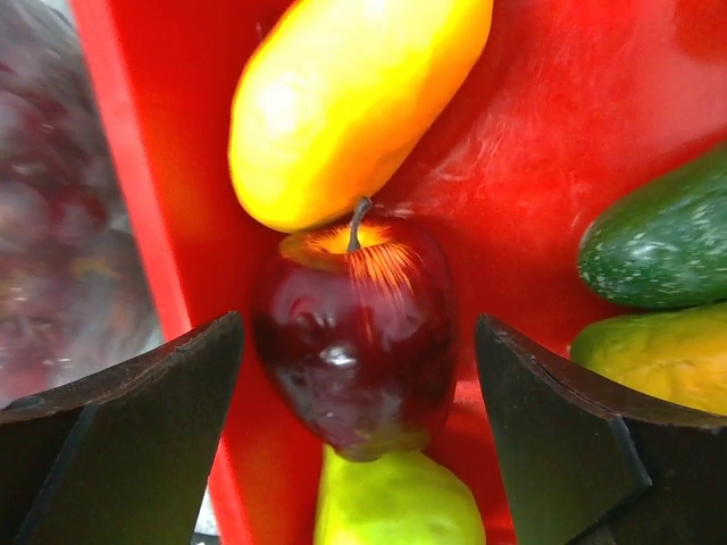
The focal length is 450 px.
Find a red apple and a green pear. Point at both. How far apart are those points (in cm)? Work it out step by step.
Red apple: pixel (354, 312), depth ≈ 12.8 cm
Green pear: pixel (400, 499), depth ≈ 16.6 cm
Offset in the image plane ≈ 7.5 cm
Depth offset = 16.6 - 12.8 = 3.8 cm
Straight-line distance = sqrt(offset in the image plane^2 + depth offset^2) = sqrt(7.5^2 + 3.8^2) = 8.4 cm
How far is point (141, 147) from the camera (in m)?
0.129
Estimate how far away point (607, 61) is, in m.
0.151
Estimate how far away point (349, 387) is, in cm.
13.0
